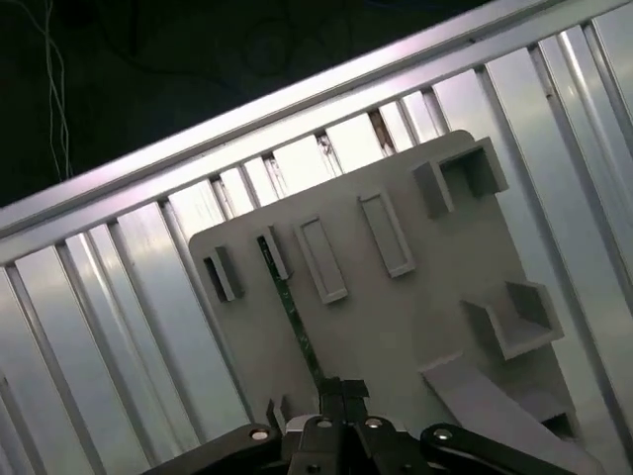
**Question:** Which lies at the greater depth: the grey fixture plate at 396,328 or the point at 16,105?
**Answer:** the point at 16,105

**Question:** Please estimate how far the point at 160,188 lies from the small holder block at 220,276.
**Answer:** around 8.2 centimetres

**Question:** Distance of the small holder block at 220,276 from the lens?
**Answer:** around 24.4 centimetres

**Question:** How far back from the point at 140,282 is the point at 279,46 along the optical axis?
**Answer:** around 81.3 centimetres

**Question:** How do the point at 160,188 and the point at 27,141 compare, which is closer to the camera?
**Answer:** the point at 160,188

